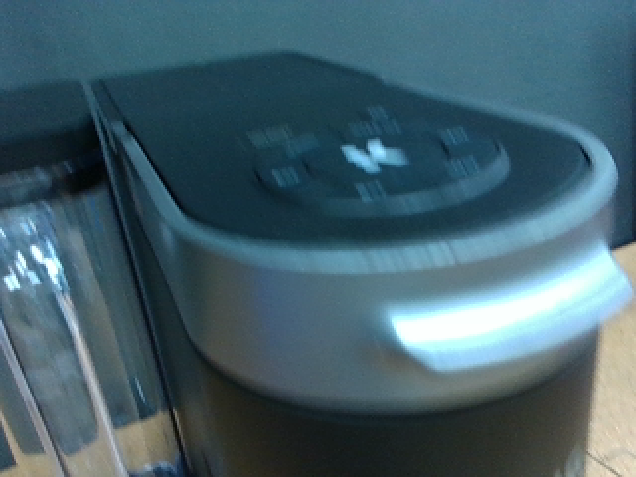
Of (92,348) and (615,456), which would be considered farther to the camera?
(615,456)

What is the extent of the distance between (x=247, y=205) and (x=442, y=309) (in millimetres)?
55

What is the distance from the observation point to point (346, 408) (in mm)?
129

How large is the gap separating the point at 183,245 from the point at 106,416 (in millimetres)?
144

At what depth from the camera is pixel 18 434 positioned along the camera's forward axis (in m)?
0.27

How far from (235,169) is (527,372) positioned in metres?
0.09

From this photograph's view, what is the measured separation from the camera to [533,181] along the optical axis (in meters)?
0.14

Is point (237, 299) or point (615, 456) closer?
point (237, 299)

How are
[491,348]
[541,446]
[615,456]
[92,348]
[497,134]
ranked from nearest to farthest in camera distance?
1. [491,348]
2. [541,446]
3. [497,134]
4. [92,348]
5. [615,456]

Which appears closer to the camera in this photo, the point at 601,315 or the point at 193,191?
the point at 601,315

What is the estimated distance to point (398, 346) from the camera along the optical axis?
0.385 feet

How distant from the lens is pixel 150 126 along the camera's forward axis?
227mm

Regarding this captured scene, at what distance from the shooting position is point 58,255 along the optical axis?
23.5 centimetres

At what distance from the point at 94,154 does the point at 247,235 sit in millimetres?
148

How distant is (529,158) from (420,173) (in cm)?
3.0

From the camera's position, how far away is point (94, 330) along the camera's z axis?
0.26 m

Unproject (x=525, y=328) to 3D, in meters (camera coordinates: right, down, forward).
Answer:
(0.038, 0.017, 0.117)

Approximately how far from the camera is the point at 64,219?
25.0cm

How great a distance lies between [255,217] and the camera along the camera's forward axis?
13.9 cm

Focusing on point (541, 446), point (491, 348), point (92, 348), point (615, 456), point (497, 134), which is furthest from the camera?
point (615, 456)

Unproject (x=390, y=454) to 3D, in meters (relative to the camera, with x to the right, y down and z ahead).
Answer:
(0.014, 0.047, 0.133)

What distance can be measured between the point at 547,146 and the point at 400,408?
83 millimetres

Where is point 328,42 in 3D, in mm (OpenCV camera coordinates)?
(1, -179, 559)
